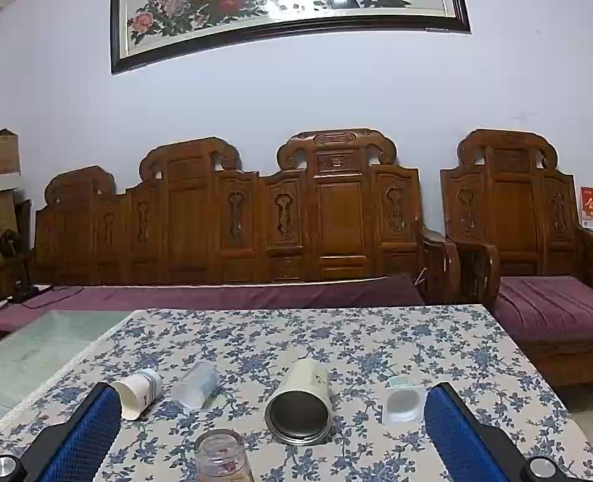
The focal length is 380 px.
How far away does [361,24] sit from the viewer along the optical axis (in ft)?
5.035

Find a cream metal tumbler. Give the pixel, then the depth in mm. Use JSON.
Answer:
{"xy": [300, 401], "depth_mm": 489}

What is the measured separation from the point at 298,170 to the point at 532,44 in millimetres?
1377

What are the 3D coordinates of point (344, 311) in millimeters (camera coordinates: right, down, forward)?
(125, 180, 950)

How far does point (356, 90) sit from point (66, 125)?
1615 mm

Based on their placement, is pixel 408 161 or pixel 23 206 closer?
pixel 408 161

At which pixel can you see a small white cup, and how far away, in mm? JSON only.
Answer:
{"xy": [403, 398], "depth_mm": 497}

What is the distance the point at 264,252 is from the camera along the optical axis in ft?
5.454

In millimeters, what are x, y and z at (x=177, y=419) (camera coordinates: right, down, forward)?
(-190, 283, 532)

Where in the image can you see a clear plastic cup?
(196,385)

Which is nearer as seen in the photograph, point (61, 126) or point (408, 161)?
point (408, 161)

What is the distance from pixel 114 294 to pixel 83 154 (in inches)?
34.36

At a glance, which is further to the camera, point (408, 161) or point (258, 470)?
point (408, 161)

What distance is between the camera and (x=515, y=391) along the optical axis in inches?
20.84

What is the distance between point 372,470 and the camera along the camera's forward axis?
0.408 m

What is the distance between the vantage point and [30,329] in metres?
0.930

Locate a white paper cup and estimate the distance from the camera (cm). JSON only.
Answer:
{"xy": [137, 391], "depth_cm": 52.5}

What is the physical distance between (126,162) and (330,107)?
1.074 metres

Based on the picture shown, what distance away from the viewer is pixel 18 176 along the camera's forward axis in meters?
1.852

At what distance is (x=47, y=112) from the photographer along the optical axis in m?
1.841

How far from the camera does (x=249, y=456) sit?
44.7 centimetres
